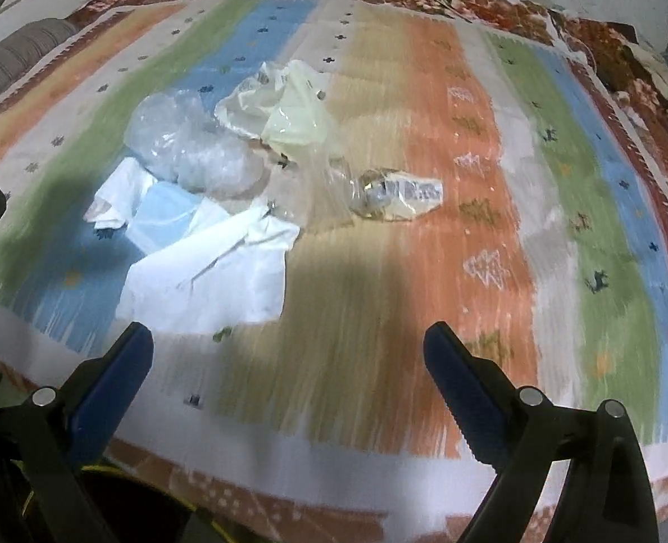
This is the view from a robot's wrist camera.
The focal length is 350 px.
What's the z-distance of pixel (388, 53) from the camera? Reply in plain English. Maybe 0.463 metres.
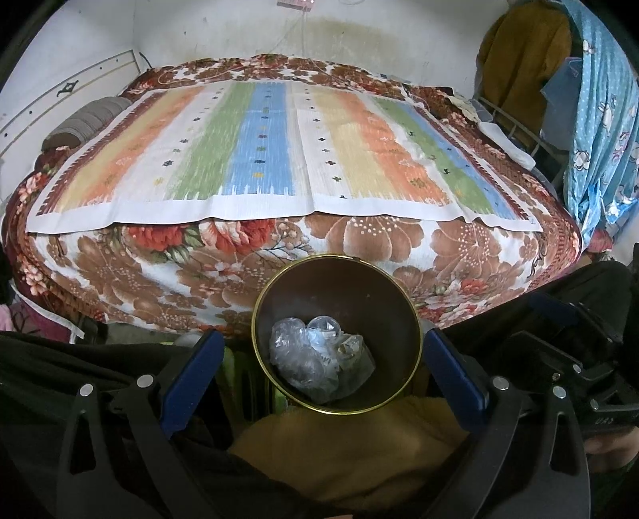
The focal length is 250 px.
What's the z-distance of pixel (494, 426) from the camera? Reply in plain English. Maybe 0.044 metres.
